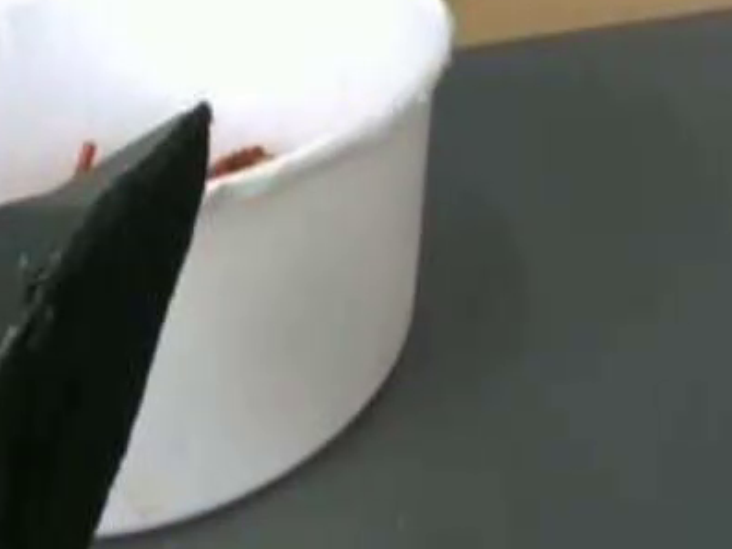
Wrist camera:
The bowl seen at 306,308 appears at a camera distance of 11 in.
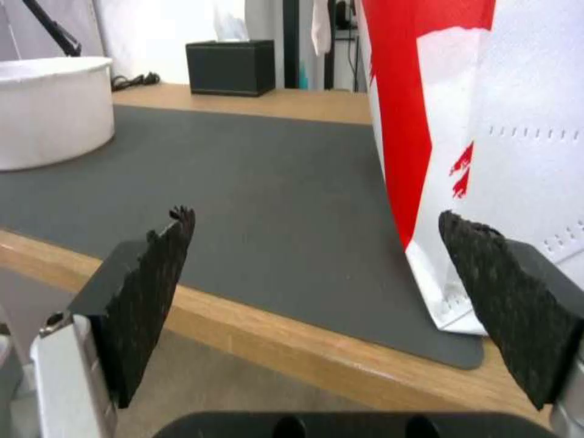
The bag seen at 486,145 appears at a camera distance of 6 in.
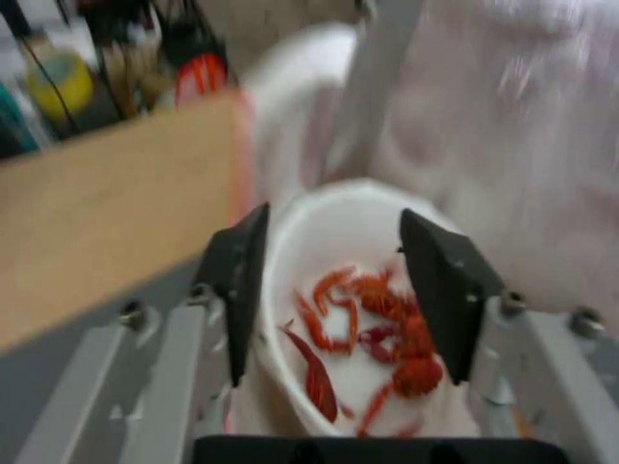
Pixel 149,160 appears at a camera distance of 21 in.
